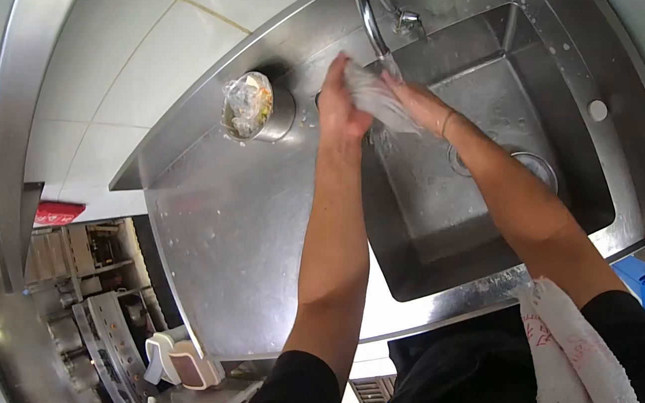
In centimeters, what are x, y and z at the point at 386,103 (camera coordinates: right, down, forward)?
(10.0, -15.9, 46.9)

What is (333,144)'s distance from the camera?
1.443 ft

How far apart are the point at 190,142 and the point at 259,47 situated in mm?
424

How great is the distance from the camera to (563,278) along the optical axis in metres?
0.250

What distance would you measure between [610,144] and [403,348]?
0.640m

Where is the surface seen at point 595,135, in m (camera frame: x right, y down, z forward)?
(0.510, -0.130, 0.400)

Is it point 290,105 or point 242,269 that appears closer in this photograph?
point 290,105

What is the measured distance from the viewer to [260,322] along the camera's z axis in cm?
80.7

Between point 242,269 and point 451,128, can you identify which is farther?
point 242,269

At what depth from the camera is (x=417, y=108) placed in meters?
0.452

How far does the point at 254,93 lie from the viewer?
2.113 feet

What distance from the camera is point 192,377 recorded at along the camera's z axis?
1.390 m

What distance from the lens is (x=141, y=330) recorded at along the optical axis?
229.8 cm

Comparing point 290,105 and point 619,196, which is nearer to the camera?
point 619,196

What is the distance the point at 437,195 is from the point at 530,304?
0.640m

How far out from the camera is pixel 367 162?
0.898 meters

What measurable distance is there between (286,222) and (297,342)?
403mm

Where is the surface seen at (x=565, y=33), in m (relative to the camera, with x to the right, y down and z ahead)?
(0.466, -0.344, 0.395)

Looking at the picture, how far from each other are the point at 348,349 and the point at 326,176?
0.238 metres

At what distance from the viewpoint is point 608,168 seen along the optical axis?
1.287ft

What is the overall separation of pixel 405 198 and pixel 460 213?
173 millimetres
